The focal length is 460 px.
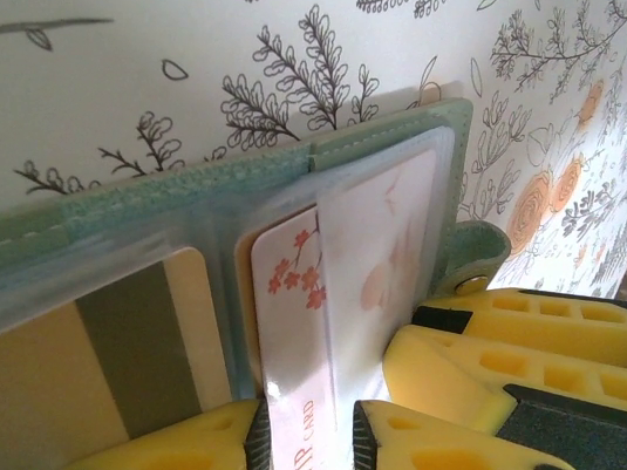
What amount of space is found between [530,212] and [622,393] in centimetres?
11.6

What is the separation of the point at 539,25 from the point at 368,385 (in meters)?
0.118

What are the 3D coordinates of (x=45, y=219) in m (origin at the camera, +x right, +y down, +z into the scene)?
(-0.035, -0.002, 0.059)

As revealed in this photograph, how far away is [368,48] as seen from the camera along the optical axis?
3.64 inches

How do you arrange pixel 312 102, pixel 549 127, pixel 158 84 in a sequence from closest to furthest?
pixel 158 84, pixel 312 102, pixel 549 127

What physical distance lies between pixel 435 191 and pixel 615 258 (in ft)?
1.219

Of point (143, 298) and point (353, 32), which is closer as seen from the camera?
point (143, 298)

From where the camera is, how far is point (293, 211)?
79mm

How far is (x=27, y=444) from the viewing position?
0.194 feet

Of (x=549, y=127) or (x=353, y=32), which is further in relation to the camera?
(x=549, y=127)

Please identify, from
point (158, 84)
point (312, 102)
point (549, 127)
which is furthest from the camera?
point (549, 127)

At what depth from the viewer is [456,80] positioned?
0.119 meters

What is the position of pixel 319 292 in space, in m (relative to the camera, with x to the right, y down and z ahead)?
(0.001, 0.012, 0.092)

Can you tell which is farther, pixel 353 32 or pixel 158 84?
pixel 353 32

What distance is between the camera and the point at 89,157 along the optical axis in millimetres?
62

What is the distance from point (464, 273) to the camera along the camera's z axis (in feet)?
0.456

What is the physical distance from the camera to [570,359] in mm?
102

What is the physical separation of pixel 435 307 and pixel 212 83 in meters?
0.093

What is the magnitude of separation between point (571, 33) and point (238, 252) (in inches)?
5.87

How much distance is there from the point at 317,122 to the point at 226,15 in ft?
0.089

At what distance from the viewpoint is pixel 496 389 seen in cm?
9.1

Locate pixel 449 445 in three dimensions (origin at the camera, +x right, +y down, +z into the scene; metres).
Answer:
(0.021, 0.033, 0.069)

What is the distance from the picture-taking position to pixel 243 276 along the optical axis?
7.6cm
